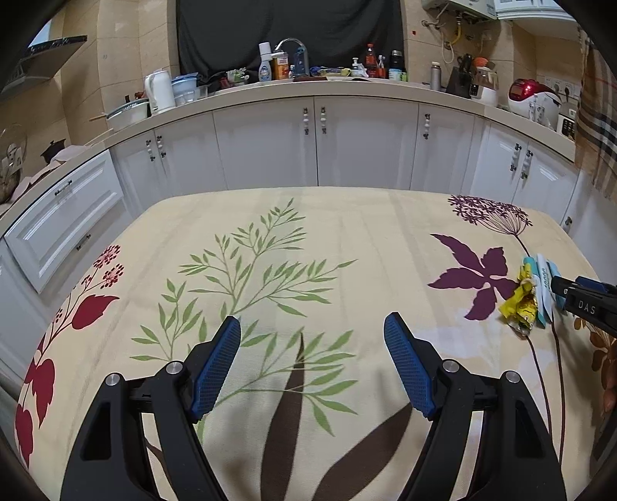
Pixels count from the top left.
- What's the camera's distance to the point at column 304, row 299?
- 18.7cm
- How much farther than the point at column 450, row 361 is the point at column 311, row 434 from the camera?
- 3.7cm
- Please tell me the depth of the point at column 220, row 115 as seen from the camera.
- 82.0cm
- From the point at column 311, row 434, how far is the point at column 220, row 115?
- 107.8cm
